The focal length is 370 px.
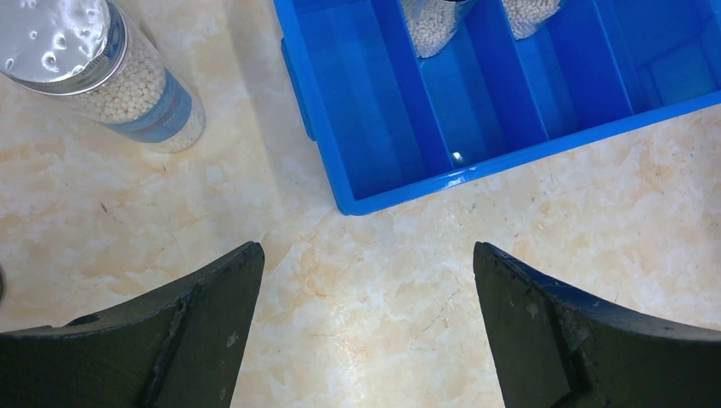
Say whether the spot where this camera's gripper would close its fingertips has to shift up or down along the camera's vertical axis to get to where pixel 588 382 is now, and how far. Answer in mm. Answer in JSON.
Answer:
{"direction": "down", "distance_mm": 17}

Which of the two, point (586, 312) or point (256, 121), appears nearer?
point (586, 312)

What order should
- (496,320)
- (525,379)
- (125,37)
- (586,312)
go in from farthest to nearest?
(125,37) → (496,320) → (525,379) → (586,312)

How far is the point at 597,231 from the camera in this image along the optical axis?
35.8 cm

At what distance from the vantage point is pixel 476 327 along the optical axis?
33.3 centimetres

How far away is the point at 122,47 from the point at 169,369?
0.17 m

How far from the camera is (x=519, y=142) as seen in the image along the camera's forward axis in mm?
322

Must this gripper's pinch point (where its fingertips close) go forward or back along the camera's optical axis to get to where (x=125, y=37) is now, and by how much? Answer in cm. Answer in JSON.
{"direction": "forward", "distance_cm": 2.7}

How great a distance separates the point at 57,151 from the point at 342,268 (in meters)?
0.25

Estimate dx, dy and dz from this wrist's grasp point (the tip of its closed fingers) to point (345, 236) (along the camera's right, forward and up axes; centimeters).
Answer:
(-1.8, 17.3, -0.9)

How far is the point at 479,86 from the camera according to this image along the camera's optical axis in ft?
1.14

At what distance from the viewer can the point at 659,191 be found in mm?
371

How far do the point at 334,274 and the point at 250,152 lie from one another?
12.8 centimetres

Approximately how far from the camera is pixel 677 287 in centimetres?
36.5

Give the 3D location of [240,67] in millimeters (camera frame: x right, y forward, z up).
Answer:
(-111, 320, 120)

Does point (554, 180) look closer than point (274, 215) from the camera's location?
No

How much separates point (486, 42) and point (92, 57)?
293 millimetres

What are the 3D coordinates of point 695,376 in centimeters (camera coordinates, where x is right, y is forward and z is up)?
(4.7, 5.2, -2.4)

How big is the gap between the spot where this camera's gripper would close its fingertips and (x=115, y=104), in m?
0.16

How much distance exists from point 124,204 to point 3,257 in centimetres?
9.5

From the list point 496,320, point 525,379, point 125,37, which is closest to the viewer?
point 525,379

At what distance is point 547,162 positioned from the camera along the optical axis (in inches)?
14.00

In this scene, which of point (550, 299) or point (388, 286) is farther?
point (388, 286)

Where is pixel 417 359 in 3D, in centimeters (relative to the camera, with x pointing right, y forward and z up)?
(4.5, 32.3, -13.8)

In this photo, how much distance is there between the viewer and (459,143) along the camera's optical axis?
33.9 cm

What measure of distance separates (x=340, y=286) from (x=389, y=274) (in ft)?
0.15

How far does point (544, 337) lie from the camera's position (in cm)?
9.1
